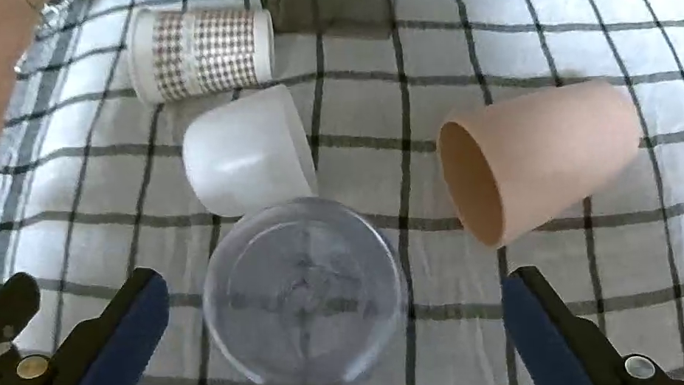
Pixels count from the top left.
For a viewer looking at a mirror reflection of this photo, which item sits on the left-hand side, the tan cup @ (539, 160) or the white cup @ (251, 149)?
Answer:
the tan cup
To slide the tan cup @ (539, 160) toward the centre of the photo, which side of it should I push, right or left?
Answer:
right
